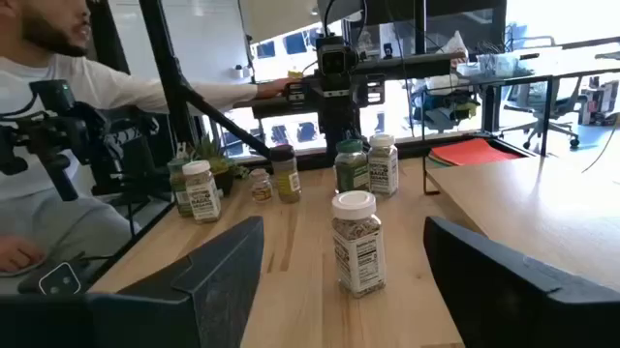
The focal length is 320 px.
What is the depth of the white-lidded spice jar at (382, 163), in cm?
57.6
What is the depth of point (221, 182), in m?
0.658
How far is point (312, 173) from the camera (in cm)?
74.2
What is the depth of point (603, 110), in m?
3.193
